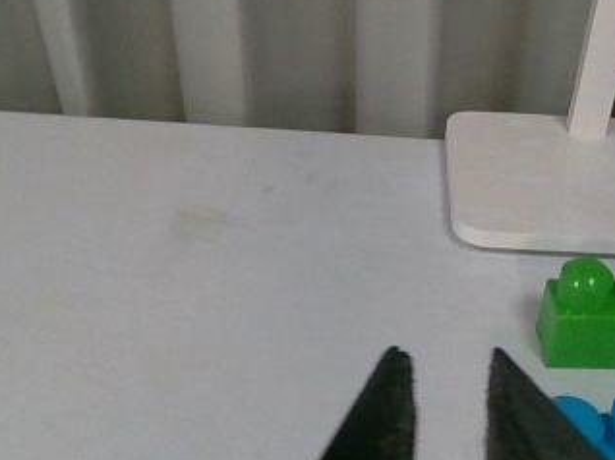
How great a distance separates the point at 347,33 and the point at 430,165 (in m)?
0.14

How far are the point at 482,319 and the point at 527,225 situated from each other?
0.08 meters

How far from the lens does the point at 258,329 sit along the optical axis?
18.12 inches

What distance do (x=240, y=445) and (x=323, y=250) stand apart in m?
0.17

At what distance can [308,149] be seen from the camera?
63.8cm

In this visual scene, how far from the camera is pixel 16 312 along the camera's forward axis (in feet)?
1.58

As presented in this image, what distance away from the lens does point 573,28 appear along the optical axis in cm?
60.8

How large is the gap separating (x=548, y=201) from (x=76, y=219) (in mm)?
333

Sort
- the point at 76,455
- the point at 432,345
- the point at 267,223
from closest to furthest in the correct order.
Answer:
the point at 76,455 < the point at 432,345 < the point at 267,223

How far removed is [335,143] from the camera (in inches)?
25.44

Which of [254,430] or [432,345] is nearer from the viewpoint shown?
[254,430]

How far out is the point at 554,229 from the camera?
49.9 cm

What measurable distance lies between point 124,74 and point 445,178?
0.32m

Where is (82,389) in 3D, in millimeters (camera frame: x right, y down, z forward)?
(-121, 87, 428)

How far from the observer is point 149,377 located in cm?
43.3

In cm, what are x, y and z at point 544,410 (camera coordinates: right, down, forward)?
(2.6, 2.0, 8.3)

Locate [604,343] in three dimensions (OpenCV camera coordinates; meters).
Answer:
(0.159, 0.061, 0.402)

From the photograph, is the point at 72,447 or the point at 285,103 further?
the point at 285,103

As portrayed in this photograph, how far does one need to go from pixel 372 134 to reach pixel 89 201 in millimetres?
249

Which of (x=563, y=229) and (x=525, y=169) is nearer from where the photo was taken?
(x=563, y=229)

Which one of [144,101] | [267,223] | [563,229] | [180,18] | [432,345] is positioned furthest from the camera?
[144,101]

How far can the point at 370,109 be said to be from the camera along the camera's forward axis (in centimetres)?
67.2

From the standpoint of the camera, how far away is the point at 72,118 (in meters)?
0.70
